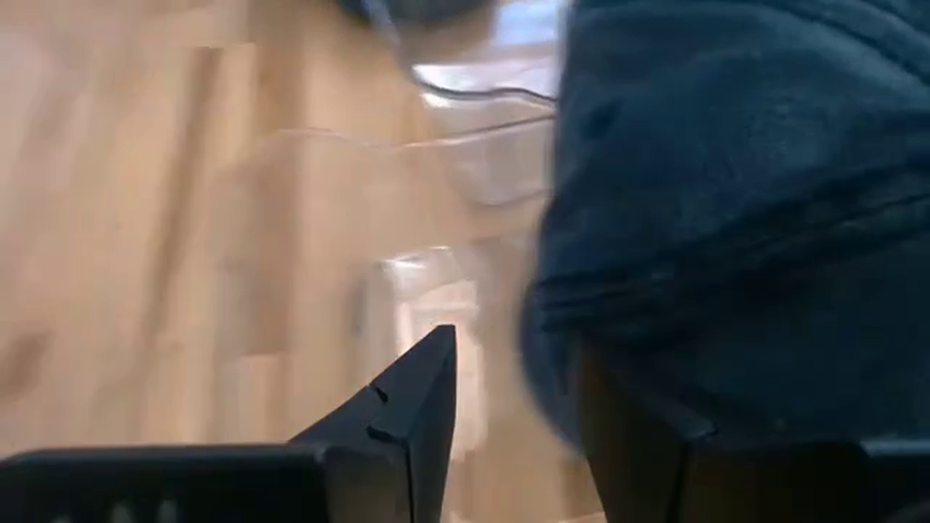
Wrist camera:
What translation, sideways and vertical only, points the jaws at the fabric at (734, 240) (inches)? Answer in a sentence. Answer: Relative to where the gripper currently aims, the fabric lies 1.4 inches to the right and 1.2 inches up.
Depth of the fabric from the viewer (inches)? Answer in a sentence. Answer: The fabric sits 3.3 inches from the camera.
